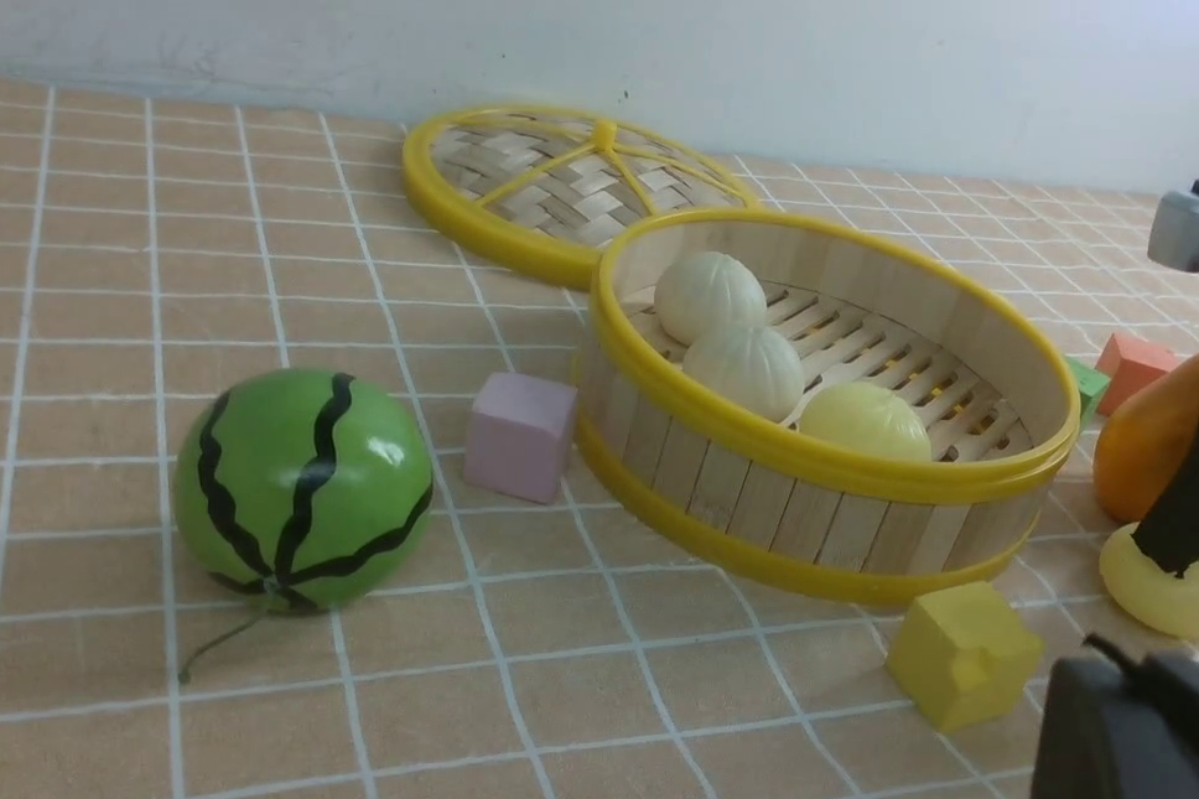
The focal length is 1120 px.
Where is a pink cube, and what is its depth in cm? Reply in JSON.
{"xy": [520, 416], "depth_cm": 42.2}
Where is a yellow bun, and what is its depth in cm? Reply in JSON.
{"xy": [1187, 605], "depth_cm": 45.0}
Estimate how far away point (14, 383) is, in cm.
41.7
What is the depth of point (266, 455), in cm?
32.2
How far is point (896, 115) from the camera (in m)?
0.874
